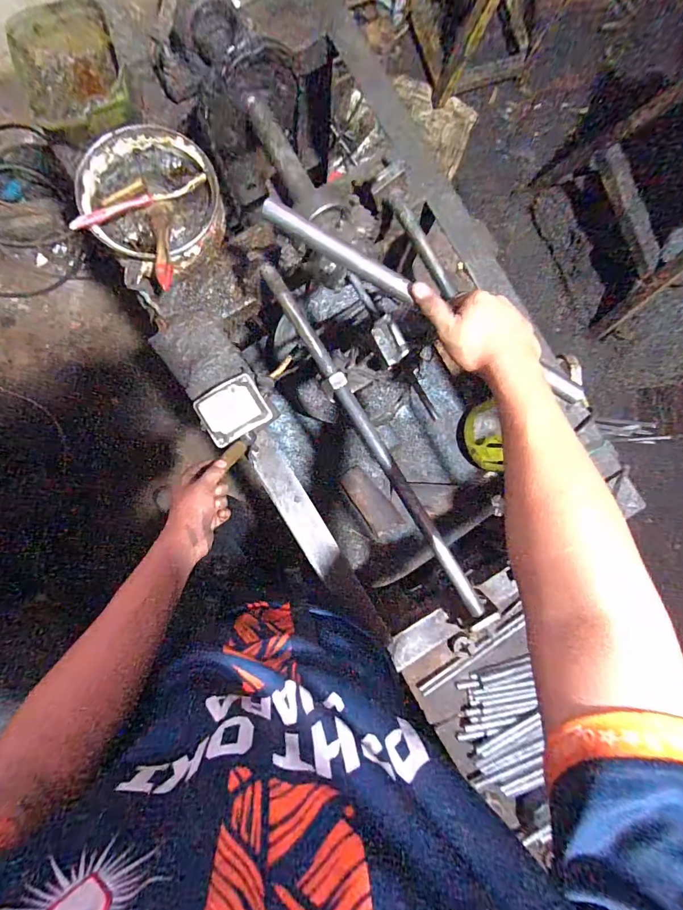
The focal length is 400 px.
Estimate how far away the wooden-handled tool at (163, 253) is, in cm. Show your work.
Edges: (158, 202), (165, 292)
True size parallel to the image plane ~ 11.5 cm
Size in the image = sqrt((165 - 158)**2 + (292 - 202)**2) = 90 px
Distance = focal length * true size / size in the image = 400 * 11.5 / 90 = 51.1 cm
